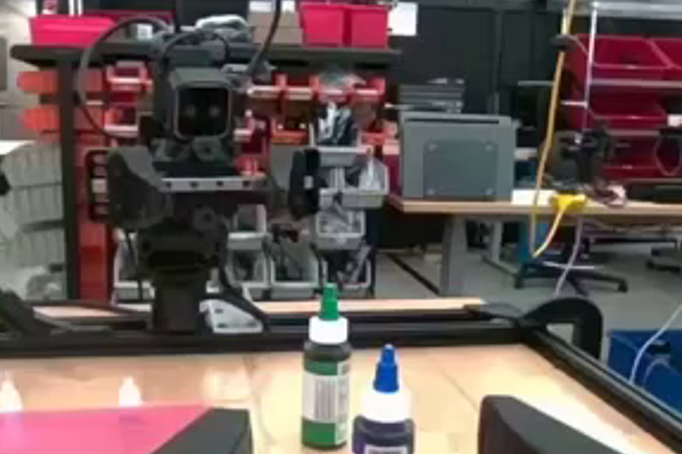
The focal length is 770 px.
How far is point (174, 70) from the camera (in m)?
0.603
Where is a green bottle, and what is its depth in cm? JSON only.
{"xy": [324, 362], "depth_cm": 54.5}
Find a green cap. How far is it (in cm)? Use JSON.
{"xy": [329, 305], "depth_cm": 55.2}
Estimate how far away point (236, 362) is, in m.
0.726
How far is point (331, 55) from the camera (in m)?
2.140
